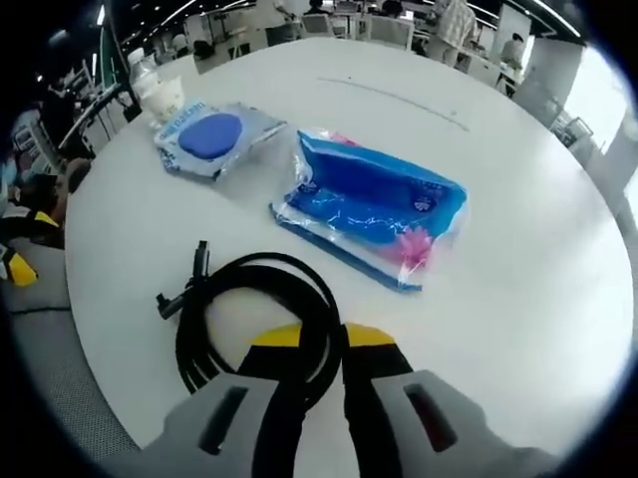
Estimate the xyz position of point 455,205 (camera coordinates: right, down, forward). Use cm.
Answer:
(8.6, -2.0, 11.7)

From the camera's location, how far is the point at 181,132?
0.726 feet

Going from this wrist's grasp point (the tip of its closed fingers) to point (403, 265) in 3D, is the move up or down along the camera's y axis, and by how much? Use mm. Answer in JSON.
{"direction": "up", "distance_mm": 35}

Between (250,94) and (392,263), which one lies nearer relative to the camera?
(392,263)

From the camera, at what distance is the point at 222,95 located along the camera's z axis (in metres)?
0.306

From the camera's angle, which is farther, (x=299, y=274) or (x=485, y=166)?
(x=485, y=166)

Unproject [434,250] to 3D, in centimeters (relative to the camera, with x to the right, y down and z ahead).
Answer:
(8.5, 1.1, 14.5)

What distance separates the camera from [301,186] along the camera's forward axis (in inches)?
6.02

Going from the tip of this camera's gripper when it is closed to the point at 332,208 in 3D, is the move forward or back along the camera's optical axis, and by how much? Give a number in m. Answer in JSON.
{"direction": "forward", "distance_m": 0.026}

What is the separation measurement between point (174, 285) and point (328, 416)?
14.4 centimetres

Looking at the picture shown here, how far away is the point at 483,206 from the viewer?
166 mm

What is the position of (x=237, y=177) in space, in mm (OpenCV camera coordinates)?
(-81, -56, 185)

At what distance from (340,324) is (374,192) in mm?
92

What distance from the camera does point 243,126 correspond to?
0.690 feet

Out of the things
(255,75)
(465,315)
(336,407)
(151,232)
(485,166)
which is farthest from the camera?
(255,75)

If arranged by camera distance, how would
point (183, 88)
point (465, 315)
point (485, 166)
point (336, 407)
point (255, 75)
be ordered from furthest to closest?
point (183, 88) > point (255, 75) > point (485, 166) > point (465, 315) > point (336, 407)

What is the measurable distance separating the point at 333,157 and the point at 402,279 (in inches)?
3.82

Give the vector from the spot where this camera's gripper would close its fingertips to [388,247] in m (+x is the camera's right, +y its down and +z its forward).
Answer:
(0.033, -0.048, 0.011)

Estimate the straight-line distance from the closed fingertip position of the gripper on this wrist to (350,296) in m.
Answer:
0.018

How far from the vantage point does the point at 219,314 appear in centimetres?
12.4

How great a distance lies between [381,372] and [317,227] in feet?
0.353

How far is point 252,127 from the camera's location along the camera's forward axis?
0.206 metres

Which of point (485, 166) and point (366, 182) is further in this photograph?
point (485, 166)

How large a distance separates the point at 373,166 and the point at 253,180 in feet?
0.356

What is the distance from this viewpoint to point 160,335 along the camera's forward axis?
112 millimetres

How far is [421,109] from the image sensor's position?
25.9 centimetres

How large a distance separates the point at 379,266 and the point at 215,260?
11.9 centimetres
